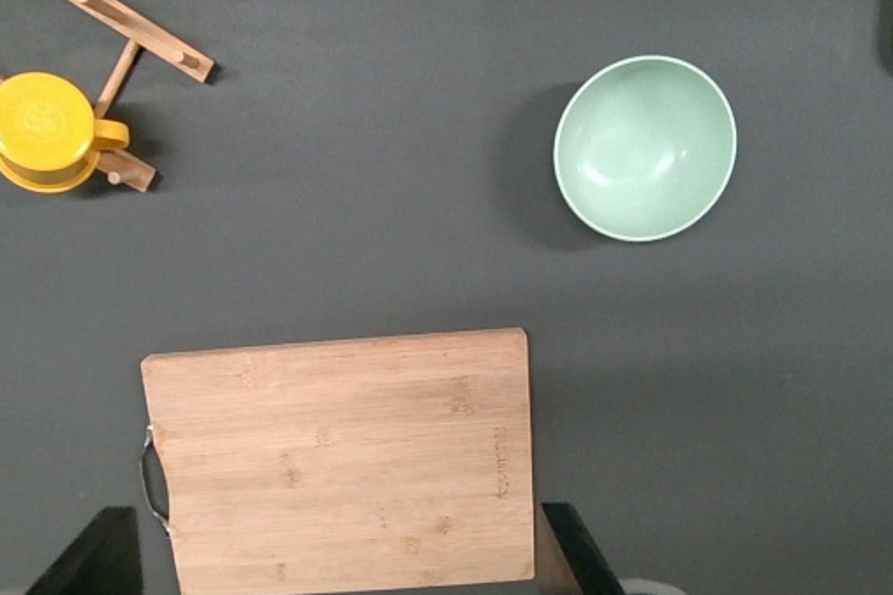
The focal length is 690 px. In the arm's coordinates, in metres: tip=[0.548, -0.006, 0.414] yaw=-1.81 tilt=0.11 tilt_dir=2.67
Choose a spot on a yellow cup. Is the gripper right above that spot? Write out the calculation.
Yellow cup: pixel (48, 141)
Going straight down, the gripper lands at: (384, 269)
Gap right in the picture ≈ -0.220 m
Gap up in the picture ≈ 0.108 m
Picture right, in the arm's axes = (cos(yaw), sin(yaw)) = (cos(-1.81), sin(-1.81)) = (-0.237, -0.972)
Picture up, in the arm's axes = (-sin(yaw), cos(yaw)) = (0.972, -0.237)
Move = gap right * picture right + gap up * picture up = -0.220 * (-0.237, -0.972) + 0.108 * (0.972, -0.237) = (0.157, 0.188) m
Goal = tip + move = (0.548, -0.006) + (0.157, 0.188) = (0.705, 0.182) m
Length of the move = sqrt(0.157^2 + 0.188^2) = 0.245 m
Lined up (within 0.02 m)? 0.245 >= 0.02, so no
